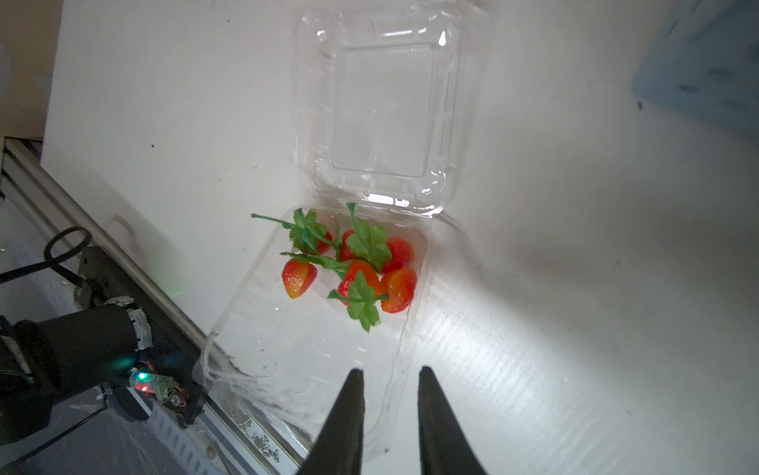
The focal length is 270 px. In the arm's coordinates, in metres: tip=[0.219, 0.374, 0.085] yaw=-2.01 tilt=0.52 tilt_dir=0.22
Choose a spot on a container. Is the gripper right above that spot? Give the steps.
Container: pixel (388, 65)
Spot straight below the gripper: (422, 315)
Offset right in the picture ~ -0.023 m
Offset up in the picture ~ 0.143 m
Picture right, in the arm's axes = (cos(yaw), sin(yaw)) = (cos(-2.01), sin(-2.01)) = (-0.425, -0.905)
Picture up, in the arm's axes = (-sin(yaw), cos(yaw)) = (0.905, -0.425)
Move = offset right * picture right + offset up * picture up = -0.023 * (-0.425, -0.905) + 0.143 * (0.905, -0.425) = (0.139, -0.040) m
Goal = tip + move = (0.219, 0.374) + (0.139, -0.040) = (0.358, 0.334) m
Distance to move = sqrt(0.139**2 + (-0.040)**2) = 0.145 m
Lined up (within 0.02 m)? 0.145 >= 0.02, so no
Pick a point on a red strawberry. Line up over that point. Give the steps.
Red strawberry: pixel (299, 274)
Spot straight below the gripper: (422, 315)
Offset right in the picture ~ -0.068 m
Offset up in the picture ~ 0.025 m
Picture right, in the arm's axes = (cos(yaw), sin(yaw)) = (cos(-2.01), sin(-2.01)) = (-0.425, -0.905)
Picture up, in the arm's axes = (-sin(yaw), cos(yaw)) = (0.905, -0.425)
Move = offset right * picture right + offset up * picture up = -0.068 * (-0.425, -0.905) + 0.025 * (0.905, -0.425) = (0.052, 0.051) m
Goal = tip + move = (0.219, 0.374) + (0.052, 0.051) = (0.271, 0.425) m
Distance to move = sqrt(0.052**2 + 0.051**2) = 0.073 m
Already lined up (within 0.02 m)? 0.073 >= 0.02, so no
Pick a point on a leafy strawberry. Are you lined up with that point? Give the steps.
Leafy strawberry: pixel (367, 241)
Spot straight below the gripper: (422, 315)
Offset right in the picture ~ -0.027 m
Offset up in the picture ~ 0.044 m
Picture right, in the arm's axes = (cos(yaw), sin(yaw)) = (cos(-2.01), sin(-2.01)) = (-0.425, -0.905)
Picture up, in the arm's axes = (-sin(yaw), cos(yaw)) = (0.905, -0.425)
Move = offset right * picture right + offset up * picture up = -0.027 * (-0.425, -0.905) + 0.044 * (0.905, -0.425) = (0.051, 0.006) m
Goal = tip + move = (0.219, 0.374) + (0.051, 0.006) = (0.270, 0.380) m
Distance to move = sqrt(0.051**2 + 0.006**2) = 0.051 m
Lined up (within 0.02 m)? 0.051 >= 0.02, so no
